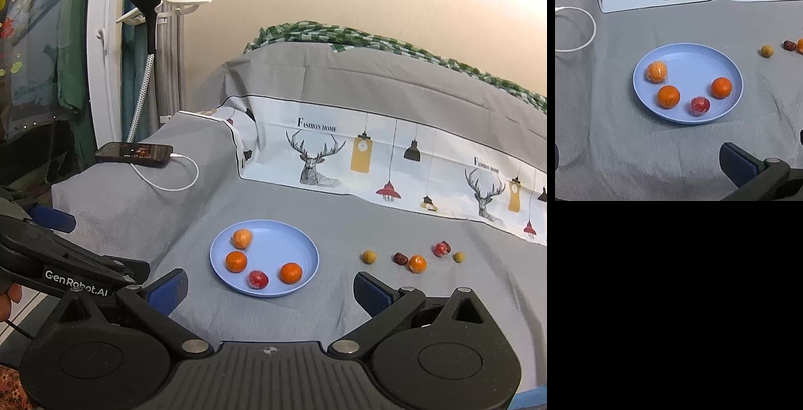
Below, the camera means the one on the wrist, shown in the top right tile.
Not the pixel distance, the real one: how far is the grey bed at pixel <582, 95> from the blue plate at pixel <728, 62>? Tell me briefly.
About 0.28 m, straight-line.
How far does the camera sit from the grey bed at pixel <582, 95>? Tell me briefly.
Close to 0.37 m.
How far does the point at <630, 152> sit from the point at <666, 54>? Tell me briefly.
~0.22 m
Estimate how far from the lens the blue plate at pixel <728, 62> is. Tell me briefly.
About 0.48 m.
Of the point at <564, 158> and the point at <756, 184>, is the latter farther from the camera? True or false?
false
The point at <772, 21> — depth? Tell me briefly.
Roughly 0.62 m.
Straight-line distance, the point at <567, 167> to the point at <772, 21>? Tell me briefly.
Approximately 0.60 m.
